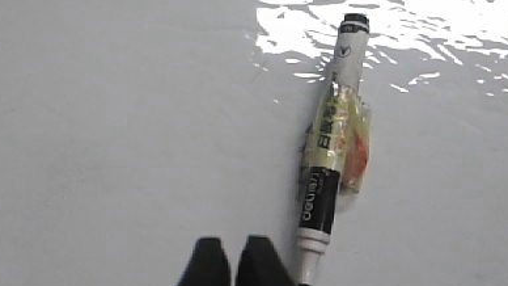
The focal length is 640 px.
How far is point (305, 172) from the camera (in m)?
0.300
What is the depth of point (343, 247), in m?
0.298
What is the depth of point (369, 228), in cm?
30.2
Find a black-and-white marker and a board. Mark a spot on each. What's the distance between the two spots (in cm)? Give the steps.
Black-and-white marker: pixel (333, 146), depth ~ 29.1 cm
Board: pixel (8, 21), depth ~ 33.8 cm
Difference in the image plane ~ 17.4 cm
Depth difference = 33.8 - 29.1 = 4.7 cm
Total distance = sqrt(difference in the image plane**2 + depth difference**2) = sqrt(17.4**2 + 4.7**2) = 18.0 cm
